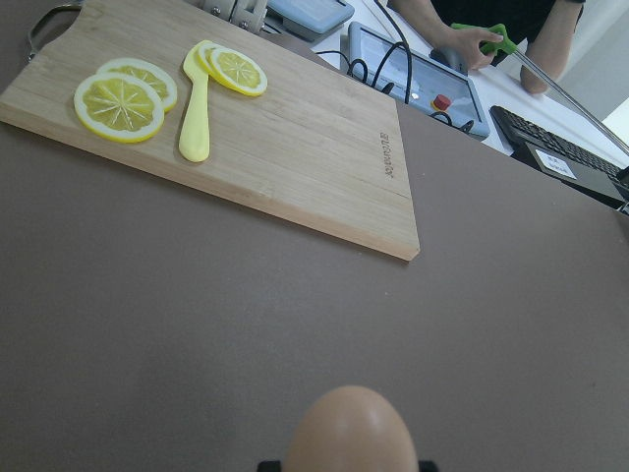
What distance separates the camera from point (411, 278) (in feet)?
1.29

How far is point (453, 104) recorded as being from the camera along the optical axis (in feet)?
2.88

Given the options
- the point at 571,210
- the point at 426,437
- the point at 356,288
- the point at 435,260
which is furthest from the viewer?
the point at 571,210

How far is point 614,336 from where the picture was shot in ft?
1.58

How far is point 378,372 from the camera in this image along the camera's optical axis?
1.038 feet

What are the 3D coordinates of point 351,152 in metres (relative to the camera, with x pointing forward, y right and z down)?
(0.442, 0.035, -0.083)

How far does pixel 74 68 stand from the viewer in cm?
34.1

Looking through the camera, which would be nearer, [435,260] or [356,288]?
[356,288]

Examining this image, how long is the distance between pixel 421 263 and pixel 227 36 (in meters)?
0.30

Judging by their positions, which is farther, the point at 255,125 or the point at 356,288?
the point at 255,125

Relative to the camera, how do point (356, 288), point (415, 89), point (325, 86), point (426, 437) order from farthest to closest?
1. point (415, 89)
2. point (325, 86)
3. point (356, 288)
4. point (426, 437)

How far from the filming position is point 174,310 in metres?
0.28

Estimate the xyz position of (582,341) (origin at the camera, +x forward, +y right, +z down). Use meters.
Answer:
(0.450, 0.264, 0.102)

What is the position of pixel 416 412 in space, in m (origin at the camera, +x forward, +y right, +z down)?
(0.309, 0.068, 0.117)

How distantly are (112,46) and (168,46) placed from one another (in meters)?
0.05

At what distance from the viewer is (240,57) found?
436 millimetres

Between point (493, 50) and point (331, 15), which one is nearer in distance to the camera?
point (331, 15)

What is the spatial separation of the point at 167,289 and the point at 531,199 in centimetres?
49.6

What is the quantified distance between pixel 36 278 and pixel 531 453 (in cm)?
34.8

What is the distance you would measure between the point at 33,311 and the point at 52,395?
48 mm

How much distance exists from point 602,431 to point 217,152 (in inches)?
15.47

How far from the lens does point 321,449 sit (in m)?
0.15

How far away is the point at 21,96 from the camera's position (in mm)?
303
